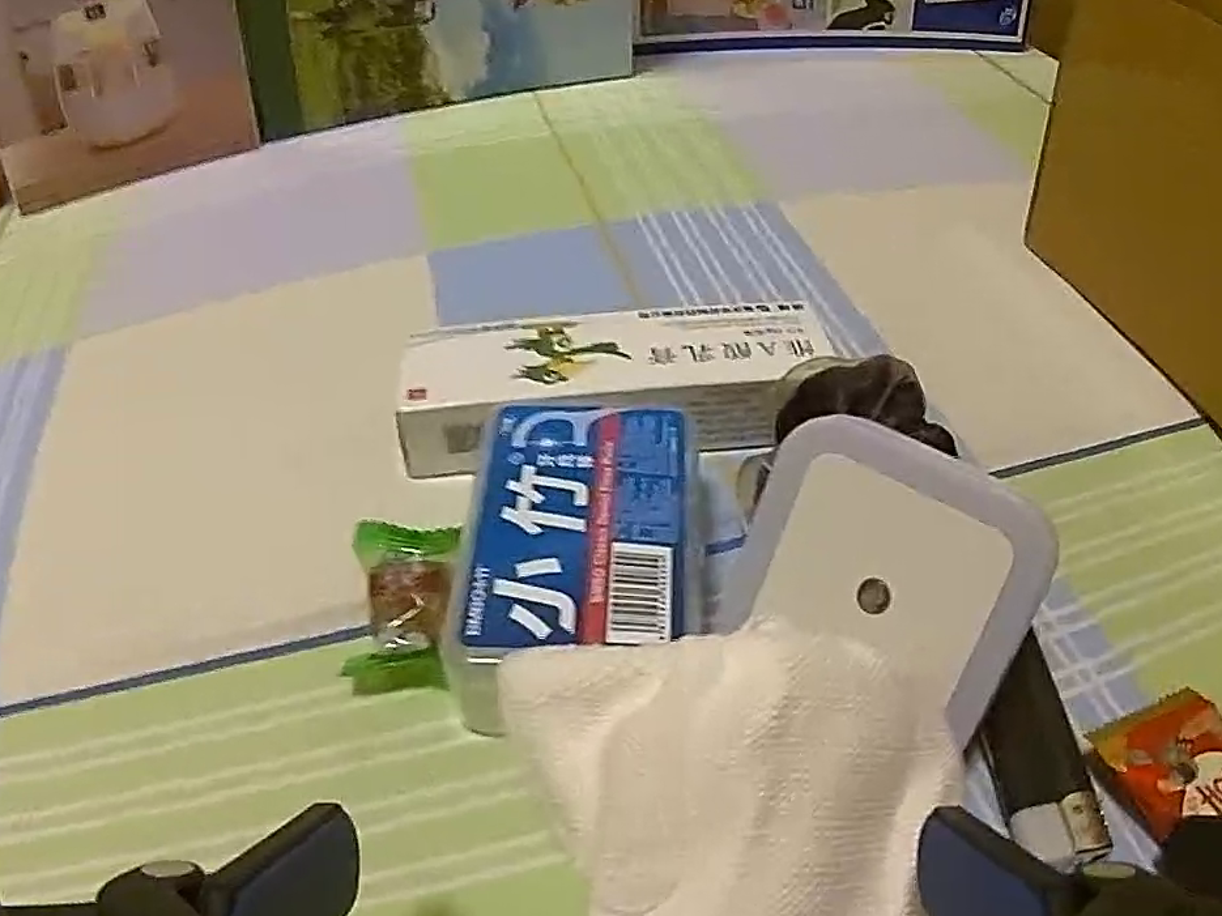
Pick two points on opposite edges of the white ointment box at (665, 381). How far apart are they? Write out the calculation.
Actual size ≈ 11.9 cm
Edge pixels: (393, 408), (828, 365)
Size in the image = √((828 − 393)² + (408 − 365)²) = 437 px
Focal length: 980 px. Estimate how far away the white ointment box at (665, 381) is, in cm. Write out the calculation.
Depth = focal length × actual size / size in the image = 980 × 11.9 / 437 = 26.7 cm
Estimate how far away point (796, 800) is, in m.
0.161
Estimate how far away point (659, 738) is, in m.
0.165
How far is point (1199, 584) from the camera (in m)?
0.253
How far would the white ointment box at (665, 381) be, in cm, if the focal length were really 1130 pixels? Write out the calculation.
Depth = focal length × actual size / size in the image = 1130 × 11.9 / 437 = 30.8 cm
